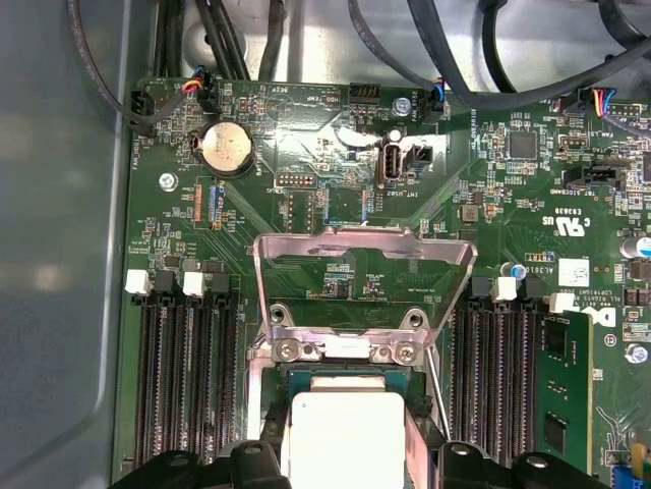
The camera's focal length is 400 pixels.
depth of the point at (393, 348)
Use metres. 0.156
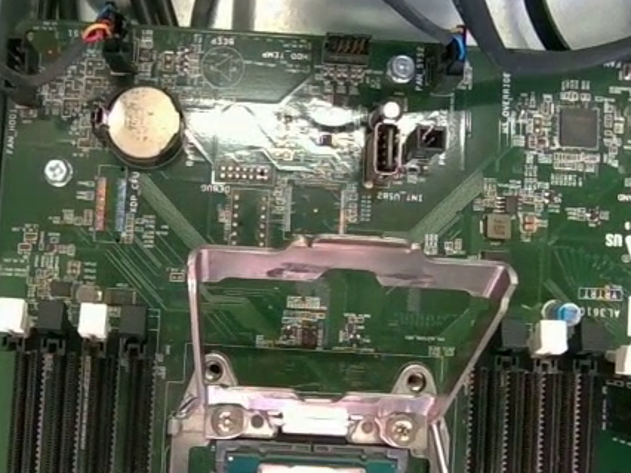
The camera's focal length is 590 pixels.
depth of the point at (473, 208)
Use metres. 0.171
